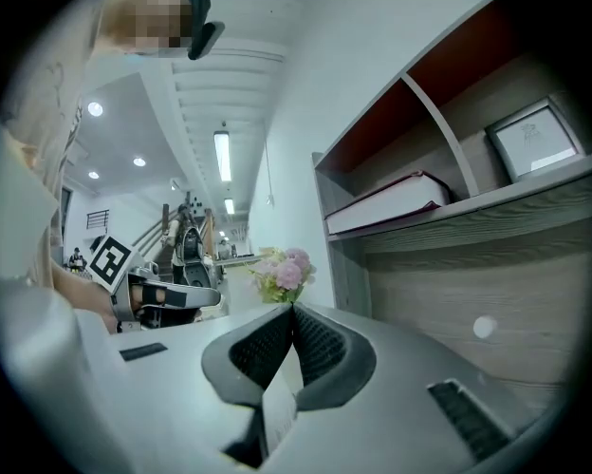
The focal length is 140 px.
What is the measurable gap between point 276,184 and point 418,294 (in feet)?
4.279

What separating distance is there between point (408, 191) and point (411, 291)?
0.258 metres

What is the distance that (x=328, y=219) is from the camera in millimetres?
317

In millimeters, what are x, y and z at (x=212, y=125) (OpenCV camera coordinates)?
(-1192, -1595, 1575)

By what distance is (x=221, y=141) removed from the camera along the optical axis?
1553 millimetres

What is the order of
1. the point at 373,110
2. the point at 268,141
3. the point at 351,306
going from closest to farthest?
the point at 373,110
the point at 351,306
the point at 268,141

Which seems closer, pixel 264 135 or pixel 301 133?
pixel 301 133

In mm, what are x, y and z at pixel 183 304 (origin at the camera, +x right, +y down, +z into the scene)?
(-142, 86, 144)

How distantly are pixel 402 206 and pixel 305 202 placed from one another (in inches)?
25.72

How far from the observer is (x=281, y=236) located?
4.248 ft

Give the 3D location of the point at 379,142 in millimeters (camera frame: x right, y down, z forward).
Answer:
(203, -227, 281)

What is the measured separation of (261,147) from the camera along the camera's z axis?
74.28 inches

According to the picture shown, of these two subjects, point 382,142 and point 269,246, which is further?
point 269,246

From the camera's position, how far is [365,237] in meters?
0.388

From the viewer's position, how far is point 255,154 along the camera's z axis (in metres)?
2.267

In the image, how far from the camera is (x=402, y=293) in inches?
11.57

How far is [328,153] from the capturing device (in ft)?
1.055

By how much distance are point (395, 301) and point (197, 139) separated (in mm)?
2873

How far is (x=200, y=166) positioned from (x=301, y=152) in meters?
2.679

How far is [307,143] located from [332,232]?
0.618m

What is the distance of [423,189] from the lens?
0.428 feet

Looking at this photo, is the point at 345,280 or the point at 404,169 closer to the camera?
the point at 404,169

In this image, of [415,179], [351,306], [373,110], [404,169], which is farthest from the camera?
[351,306]
